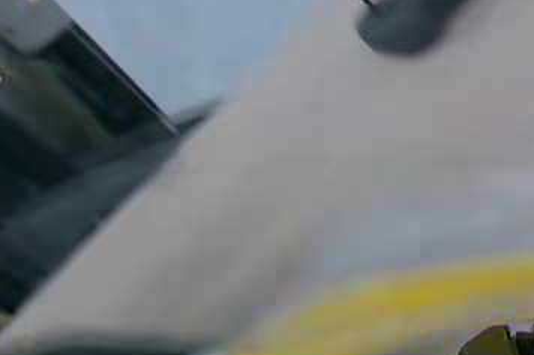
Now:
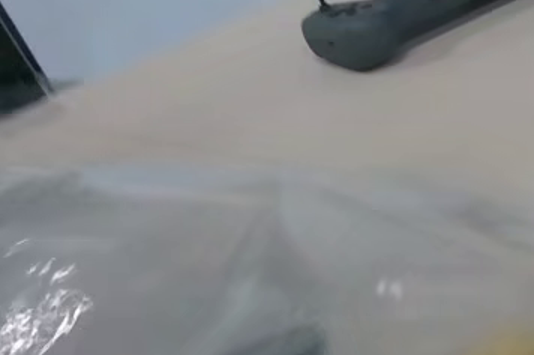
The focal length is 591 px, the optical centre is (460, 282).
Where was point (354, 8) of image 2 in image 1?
[394, 3]
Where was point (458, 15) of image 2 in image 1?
out of view
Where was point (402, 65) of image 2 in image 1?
[448, 39]
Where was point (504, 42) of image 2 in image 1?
out of view
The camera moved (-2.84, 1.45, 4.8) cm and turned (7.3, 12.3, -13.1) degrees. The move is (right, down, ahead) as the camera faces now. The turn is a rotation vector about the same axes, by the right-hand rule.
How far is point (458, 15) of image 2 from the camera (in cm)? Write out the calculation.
Match in image 1: out of view, so can't triangulate
Estimated depth ≈ 42.6 cm
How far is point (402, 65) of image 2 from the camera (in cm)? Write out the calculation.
Match in image 1: (448, 39)
Lens distortion: small
Corrected for the turn = (448, 39) rotated by (-7.3, -12.3, 13.1) degrees = (369, 108)
Shift in y = 108 − 65 = 43 px
Pixels from centre = 108 − 282 = -174 px
Depth = (focal length × move down − pixels from centre × move ahead) ÷ shift = (591 × 1.45 − (-174) × 4.8) ÷ 43 = (856.95 − (-835.2)) ÷ 43 = 1692.15 ÷ 43 = 39.4 cm
